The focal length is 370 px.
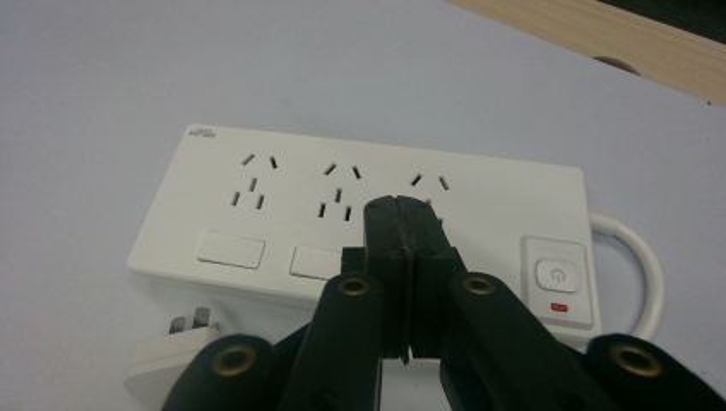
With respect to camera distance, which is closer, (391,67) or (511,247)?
(511,247)

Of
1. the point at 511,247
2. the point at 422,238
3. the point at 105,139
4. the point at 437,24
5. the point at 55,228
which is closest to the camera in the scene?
the point at 422,238

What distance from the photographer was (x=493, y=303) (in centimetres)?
6.7

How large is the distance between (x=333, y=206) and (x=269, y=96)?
0.110 meters

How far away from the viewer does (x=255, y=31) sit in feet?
0.911

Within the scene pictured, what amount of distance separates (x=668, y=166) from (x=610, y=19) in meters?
0.153

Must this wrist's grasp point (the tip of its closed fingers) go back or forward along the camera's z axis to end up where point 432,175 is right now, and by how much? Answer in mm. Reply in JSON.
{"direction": "forward", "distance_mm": 75}

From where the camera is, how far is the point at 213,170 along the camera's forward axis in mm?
194

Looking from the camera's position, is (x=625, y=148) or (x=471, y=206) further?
(x=625, y=148)

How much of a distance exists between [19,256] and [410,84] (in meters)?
0.249

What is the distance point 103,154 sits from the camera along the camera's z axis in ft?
0.755

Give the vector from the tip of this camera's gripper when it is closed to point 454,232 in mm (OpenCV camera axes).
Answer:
(34, 6, 61)

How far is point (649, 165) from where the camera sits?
0.215 metres

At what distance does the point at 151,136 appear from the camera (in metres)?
0.236

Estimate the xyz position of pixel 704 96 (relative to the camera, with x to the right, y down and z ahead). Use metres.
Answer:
(0.233, -0.074, 0.253)

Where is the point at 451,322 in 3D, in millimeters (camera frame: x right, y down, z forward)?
(17, 22, 71)

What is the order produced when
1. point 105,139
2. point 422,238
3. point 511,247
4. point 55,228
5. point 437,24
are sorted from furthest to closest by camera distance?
point 437,24 > point 105,139 > point 55,228 > point 511,247 > point 422,238

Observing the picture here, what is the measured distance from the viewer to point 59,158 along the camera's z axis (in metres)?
0.230

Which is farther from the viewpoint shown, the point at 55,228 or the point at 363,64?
the point at 363,64

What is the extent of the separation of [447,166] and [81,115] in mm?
240

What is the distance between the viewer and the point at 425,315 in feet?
0.257

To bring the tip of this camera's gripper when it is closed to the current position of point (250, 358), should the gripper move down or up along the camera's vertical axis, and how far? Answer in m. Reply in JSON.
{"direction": "down", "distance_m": 0.017}

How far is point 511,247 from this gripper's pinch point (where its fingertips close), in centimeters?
8.2

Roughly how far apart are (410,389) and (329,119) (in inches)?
6.33

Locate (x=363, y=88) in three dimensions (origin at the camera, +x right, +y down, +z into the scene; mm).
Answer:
(1, -78, 249)

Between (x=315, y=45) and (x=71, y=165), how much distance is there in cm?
17.7

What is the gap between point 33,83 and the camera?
26.0 cm
